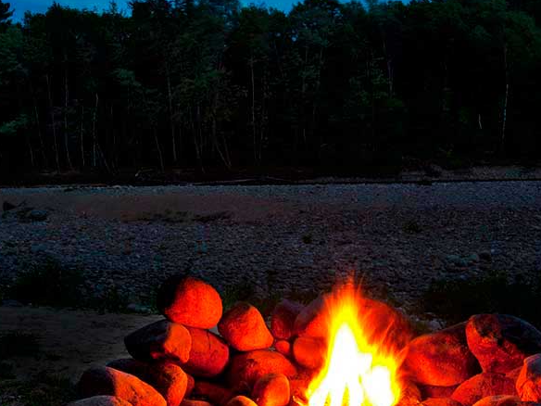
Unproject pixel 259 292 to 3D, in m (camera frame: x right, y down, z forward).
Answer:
(-0.18, 1.54, 11.93)

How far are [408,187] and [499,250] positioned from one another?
1074 centimetres

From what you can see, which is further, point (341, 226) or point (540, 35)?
point (540, 35)

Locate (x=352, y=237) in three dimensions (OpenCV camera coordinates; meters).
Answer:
(1.94, 0.83, 16.61)

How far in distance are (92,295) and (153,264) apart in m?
2.63

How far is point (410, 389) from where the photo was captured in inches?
215

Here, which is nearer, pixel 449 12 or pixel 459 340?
pixel 459 340

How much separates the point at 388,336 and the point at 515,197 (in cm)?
1735

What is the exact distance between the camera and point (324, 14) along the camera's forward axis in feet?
159

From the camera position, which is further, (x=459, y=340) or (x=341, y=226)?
(x=341, y=226)

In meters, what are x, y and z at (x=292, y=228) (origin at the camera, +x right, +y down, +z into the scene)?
(0.56, 0.67, 18.25)

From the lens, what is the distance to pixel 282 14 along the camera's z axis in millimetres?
51181

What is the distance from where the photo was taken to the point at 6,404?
5726 millimetres

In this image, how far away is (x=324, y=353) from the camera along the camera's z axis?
5.82m

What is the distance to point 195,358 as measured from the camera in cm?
571

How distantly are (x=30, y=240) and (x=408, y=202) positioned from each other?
36.4ft

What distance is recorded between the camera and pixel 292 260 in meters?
14.1

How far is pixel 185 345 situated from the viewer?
216 inches

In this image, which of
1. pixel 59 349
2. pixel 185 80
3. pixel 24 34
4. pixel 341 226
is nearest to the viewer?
pixel 59 349

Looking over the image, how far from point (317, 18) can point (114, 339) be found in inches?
1685

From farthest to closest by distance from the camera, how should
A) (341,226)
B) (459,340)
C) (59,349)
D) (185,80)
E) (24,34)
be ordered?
1. (24,34)
2. (185,80)
3. (341,226)
4. (59,349)
5. (459,340)

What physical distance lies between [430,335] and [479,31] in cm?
4495

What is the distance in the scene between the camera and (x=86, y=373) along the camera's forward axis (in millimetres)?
5108
